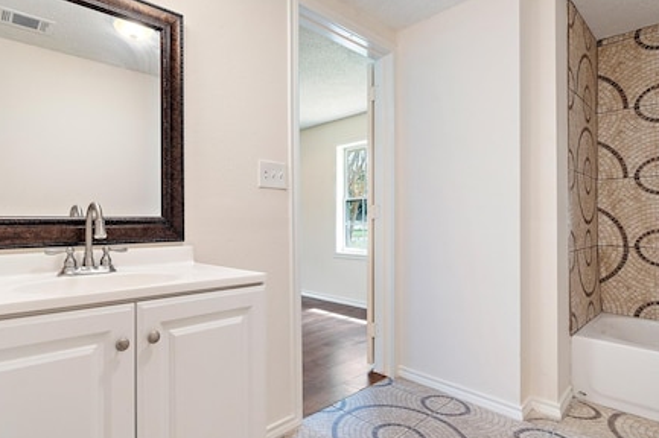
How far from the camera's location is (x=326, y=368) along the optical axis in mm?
2609

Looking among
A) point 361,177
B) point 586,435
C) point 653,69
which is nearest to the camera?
point 586,435

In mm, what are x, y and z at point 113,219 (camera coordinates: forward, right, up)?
(1260, -758, -4)

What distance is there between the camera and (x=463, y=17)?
227 centimetres

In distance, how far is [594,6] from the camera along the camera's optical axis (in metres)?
2.44

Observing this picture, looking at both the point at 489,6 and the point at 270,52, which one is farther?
the point at 489,6

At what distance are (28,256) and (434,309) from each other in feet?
6.70

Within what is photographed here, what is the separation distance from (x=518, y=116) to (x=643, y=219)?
4.60 feet

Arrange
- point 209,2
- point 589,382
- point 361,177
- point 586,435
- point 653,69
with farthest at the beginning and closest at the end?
point 361,177 > point 653,69 > point 589,382 > point 586,435 > point 209,2

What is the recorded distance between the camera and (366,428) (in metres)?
1.85

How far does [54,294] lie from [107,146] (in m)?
0.68

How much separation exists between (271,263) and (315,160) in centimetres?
362

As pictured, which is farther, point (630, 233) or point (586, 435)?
point (630, 233)

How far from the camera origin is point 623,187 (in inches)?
112

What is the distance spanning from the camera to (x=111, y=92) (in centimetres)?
128

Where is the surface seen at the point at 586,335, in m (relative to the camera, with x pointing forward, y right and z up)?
(2.37, 1.42, -0.66)

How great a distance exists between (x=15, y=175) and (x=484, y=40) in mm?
2232

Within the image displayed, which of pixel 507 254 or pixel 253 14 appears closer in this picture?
pixel 253 14

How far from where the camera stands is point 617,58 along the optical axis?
113 inches

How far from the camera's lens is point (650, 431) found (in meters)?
1.96

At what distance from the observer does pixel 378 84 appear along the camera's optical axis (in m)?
2.57

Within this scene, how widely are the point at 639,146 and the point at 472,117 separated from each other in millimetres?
1365

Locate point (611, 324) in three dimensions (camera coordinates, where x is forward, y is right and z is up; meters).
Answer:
(2.74, 1.79, -0.69)
